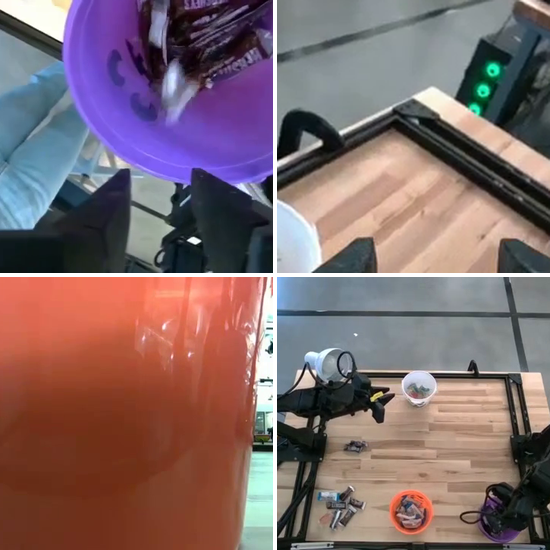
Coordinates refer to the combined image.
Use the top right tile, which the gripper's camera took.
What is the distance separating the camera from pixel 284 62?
262.6 centimetres

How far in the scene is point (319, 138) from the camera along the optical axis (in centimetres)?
67.2

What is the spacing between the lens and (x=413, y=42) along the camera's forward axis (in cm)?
336.1

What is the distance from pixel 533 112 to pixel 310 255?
2.44 metres

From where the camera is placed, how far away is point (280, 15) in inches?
121.80

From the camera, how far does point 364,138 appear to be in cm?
72.0

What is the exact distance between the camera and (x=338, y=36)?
309.6cm

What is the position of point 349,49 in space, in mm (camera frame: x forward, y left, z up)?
(2994, 407, 542)

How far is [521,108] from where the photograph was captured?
2653 mm

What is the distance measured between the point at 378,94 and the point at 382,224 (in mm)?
2094

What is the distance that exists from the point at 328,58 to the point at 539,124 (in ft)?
4.30

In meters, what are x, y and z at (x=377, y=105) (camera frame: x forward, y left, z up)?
(2.548, 0.201, 0.162)

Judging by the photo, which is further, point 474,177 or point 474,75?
point 474,75

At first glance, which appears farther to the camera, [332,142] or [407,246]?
[332,142]

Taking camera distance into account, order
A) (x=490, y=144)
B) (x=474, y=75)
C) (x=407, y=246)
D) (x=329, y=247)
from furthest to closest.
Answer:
(x=474, y=75)
(x=490, y=144)
(x=407, y=246)
(x=329, y=247)

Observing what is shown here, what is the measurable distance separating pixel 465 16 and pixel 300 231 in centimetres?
390.2

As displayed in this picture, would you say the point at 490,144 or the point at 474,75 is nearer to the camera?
the point at 490,144

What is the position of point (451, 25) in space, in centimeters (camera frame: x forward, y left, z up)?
(386.7, -30.2, 88.8)

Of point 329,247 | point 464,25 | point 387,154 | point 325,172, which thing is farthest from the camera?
point 464,25

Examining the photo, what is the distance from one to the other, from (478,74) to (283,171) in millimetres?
1857

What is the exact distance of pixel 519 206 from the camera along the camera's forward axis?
70.0cm

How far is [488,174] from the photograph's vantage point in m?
0.73

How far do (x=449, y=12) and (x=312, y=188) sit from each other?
143.98 inches
